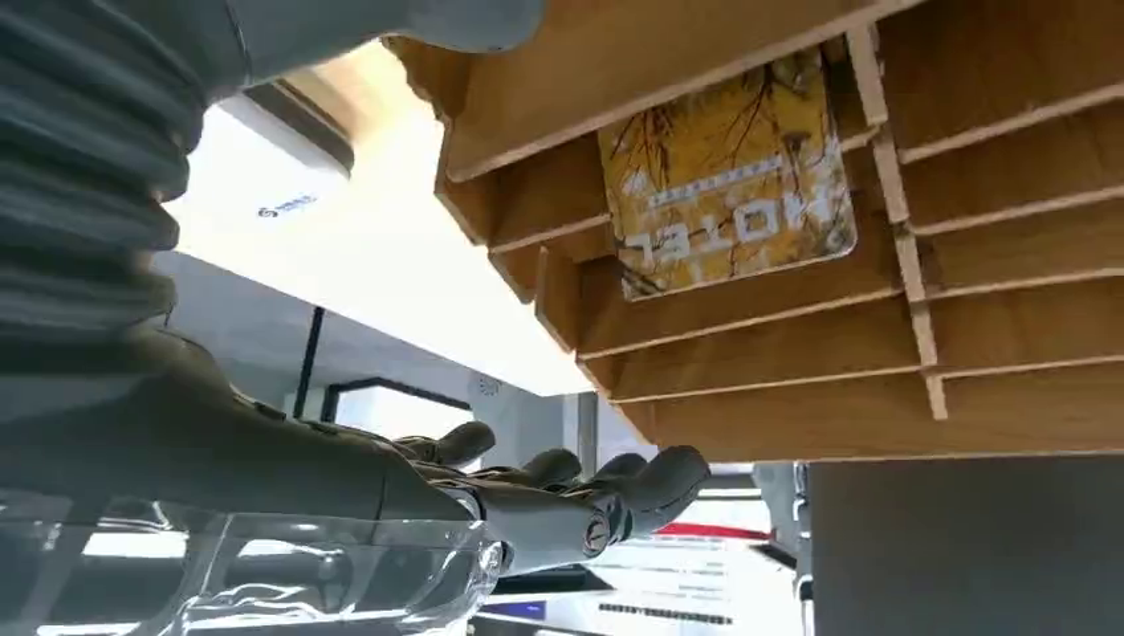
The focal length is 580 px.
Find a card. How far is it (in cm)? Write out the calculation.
Position in the image: (730, 179)
Edge pixels: (606, 200), (839, 148)
Size in the image = sqrt((839 - 606)^2 + (200 - 148)^2) = 239 px
Physical size: about 5.4 cm
Distance = focal length * physical size / size in the image = 580 * 5.4 / 239 = 13.1 cm
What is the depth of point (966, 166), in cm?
13.0
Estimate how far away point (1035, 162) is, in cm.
12.3
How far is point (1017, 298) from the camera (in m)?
0.155
